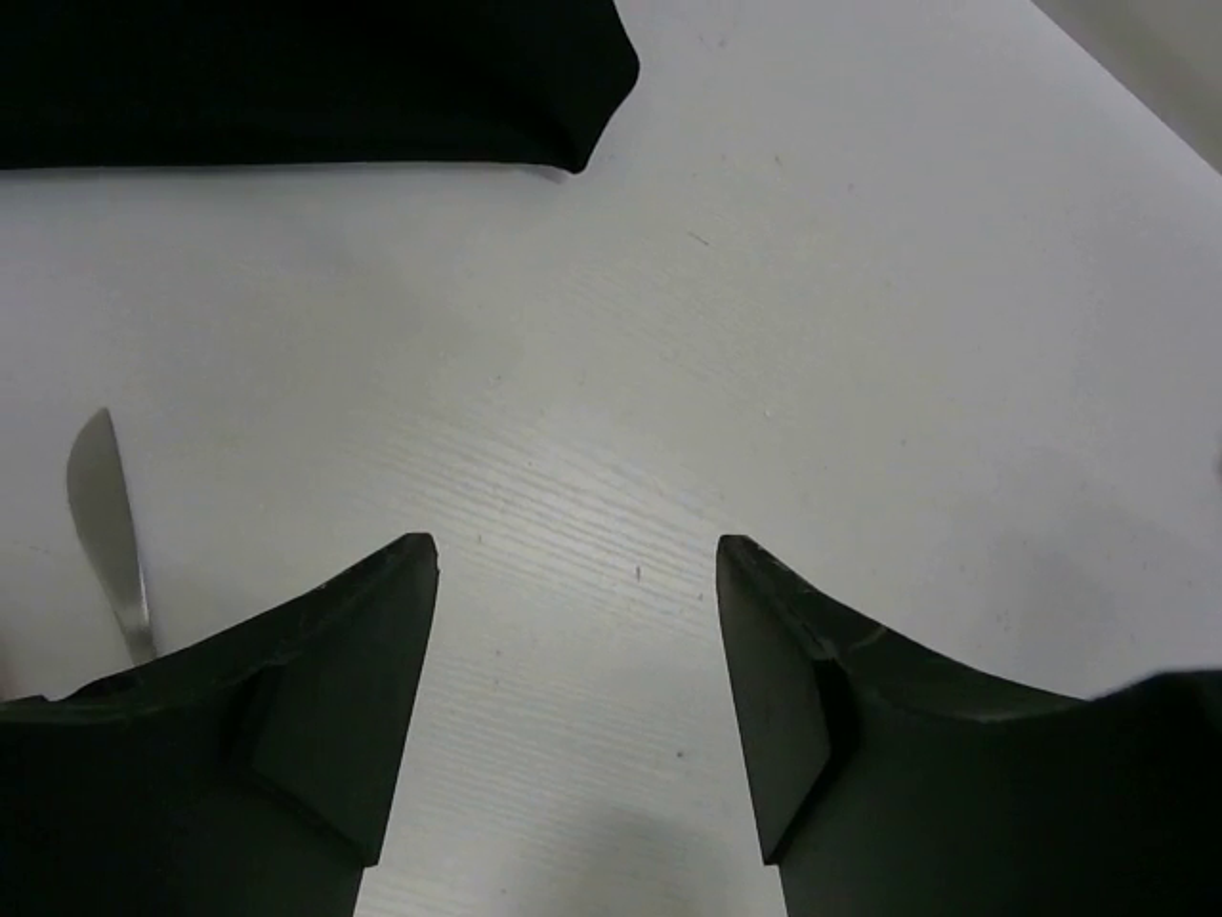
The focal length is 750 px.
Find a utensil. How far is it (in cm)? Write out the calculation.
Location: (100, 505)
Opposite edges: (84, 424), (125, 638)
Apparent size = √((125 - 84)² + (638 - 424)²) = 218 px
Physical size ≈ 6.6 cm
Distance = focal length · physical size / apparent size = 750 · 6.6 / 218 = 22.7 cm
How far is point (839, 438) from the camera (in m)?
0.334
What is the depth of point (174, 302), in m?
0.238
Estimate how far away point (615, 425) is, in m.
0.296
